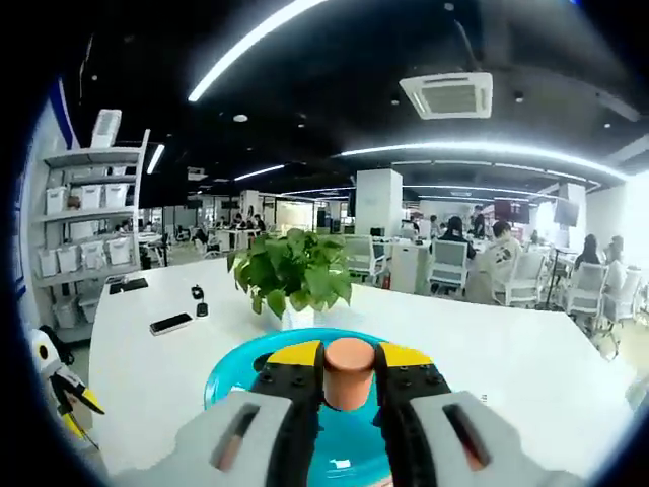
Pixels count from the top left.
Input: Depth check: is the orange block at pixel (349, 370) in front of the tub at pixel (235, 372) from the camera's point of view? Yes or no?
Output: yes
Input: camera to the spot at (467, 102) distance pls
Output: The camera is 158.0 centimetres from the spot at (467, 102).
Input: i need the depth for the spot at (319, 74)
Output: Close to 174.4 centimetres.
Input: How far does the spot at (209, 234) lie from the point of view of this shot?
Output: I'd estimate 533.1 centimetres.
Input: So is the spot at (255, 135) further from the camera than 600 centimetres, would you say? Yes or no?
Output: no
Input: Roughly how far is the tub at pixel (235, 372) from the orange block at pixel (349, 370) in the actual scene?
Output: It's about 12.8 centimetres.
